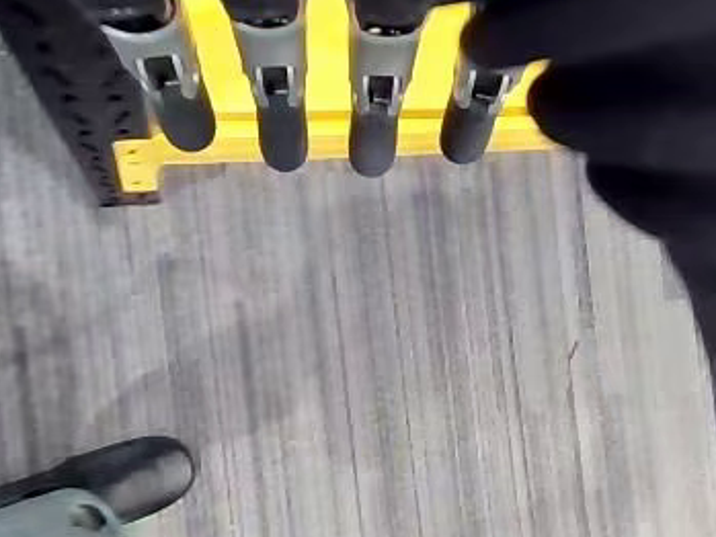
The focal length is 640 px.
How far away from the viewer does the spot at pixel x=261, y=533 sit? About 56.1 centimeters from the camera.
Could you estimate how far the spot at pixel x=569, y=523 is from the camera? Roughly 63.9 centimeters.
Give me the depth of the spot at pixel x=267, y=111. The spot at pixel x=267, y=111 sits about 17.0 centimeters away.
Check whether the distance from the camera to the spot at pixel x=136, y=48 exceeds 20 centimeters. Nope.
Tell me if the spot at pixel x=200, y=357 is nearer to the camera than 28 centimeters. Nope.
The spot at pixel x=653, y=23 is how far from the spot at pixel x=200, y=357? ~54.1 centimeters
